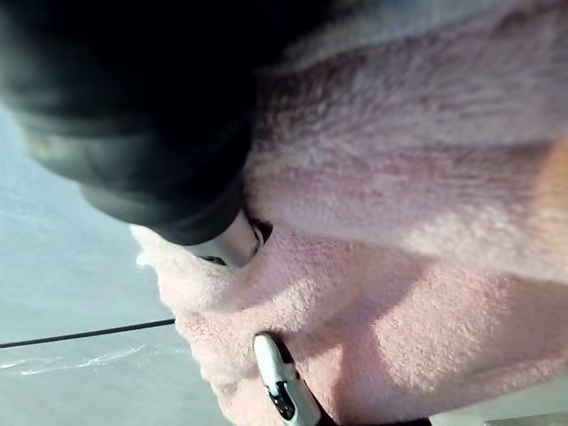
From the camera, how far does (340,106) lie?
0.262 ft

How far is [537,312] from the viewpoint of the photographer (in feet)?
0.345

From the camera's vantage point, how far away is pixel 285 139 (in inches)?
3.49

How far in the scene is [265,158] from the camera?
9.2 cm

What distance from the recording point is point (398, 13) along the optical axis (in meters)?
0.069

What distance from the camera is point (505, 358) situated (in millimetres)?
116

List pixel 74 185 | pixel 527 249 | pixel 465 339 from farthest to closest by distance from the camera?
pixel 74 185
pixel 465 339
pixel 527 249

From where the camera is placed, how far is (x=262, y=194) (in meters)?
0.099

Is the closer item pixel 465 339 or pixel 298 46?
pixel 298 46

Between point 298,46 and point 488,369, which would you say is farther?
point 488,369

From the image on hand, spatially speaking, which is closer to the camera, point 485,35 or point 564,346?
point 485,35

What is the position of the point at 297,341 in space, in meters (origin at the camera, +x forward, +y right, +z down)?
(0.133, 0.010, 0.058)

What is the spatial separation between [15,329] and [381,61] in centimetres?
49.3

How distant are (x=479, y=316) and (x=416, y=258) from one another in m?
0.033

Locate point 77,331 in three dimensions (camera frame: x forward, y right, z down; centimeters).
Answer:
(33.8, -25.2, 13.7)

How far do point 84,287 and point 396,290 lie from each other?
0.335 meters

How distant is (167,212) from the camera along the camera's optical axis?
0.259ft

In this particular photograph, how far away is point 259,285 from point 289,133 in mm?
68

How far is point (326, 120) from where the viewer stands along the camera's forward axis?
84 millimetres

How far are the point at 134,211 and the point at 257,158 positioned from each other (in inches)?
1.66

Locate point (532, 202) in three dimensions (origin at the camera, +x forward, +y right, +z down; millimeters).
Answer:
(85, 82, -7)

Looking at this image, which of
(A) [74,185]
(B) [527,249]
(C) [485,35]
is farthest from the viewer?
(A) [74,185]
